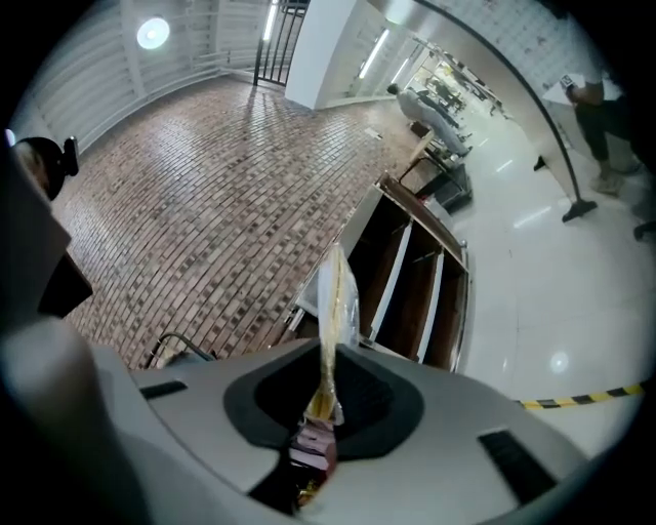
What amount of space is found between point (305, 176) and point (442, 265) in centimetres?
131.5

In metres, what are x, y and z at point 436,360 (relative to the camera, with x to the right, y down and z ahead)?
(0.650, 0.604, 0.720)

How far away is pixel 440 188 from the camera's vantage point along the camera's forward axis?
5.018 ft

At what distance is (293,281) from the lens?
3.271 feet

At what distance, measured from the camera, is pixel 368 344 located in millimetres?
489

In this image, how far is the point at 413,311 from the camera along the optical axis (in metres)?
0.802

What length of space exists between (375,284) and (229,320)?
0.861 meters

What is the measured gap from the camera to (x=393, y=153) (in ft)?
6.991

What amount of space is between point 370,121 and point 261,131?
2.280 metres

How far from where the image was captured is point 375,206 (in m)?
0.736

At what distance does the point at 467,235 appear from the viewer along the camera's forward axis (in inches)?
50.00

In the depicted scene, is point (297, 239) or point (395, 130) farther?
point (395, 130)

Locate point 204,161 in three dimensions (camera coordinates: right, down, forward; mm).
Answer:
(-1122, -897, 1037)

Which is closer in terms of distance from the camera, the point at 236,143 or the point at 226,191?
the point at 226,191

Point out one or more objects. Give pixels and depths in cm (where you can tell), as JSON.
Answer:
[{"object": "brick wall", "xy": [205, 227], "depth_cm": 90.2}, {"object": "wrapped slipper", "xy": [332, 309]}]

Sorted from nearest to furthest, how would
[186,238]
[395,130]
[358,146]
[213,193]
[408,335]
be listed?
[408,335] → [186,238] → [213,193] → [358,146] → [395,130]

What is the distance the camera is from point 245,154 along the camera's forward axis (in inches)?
47.07

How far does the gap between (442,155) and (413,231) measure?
2.872 m
